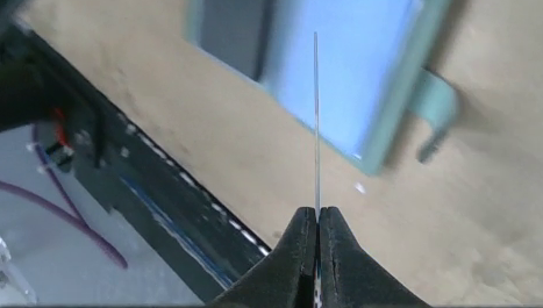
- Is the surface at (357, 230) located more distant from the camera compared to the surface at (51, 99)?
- no
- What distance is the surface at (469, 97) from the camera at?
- roughly 21.1 centimeters
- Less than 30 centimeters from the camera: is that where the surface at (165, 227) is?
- no
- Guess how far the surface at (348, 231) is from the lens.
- roughly 11.9 centimeters
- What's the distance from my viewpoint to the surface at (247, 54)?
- roughly 28.2 centimeters
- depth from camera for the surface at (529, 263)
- roughly 21.7 centimeters
